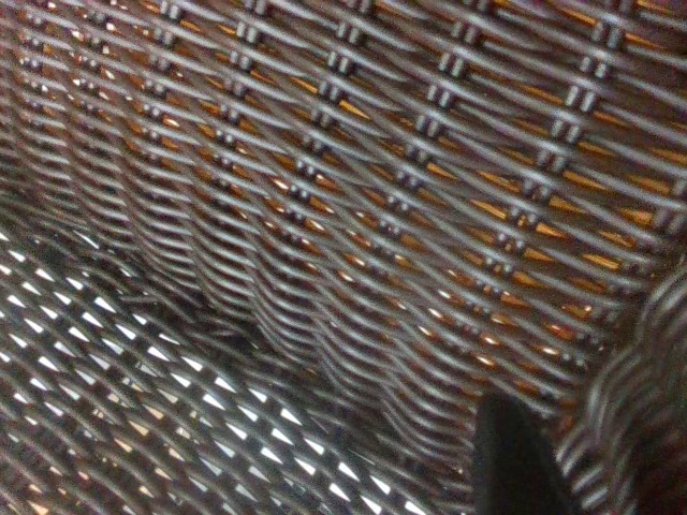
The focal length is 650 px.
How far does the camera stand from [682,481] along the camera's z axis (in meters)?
0.12
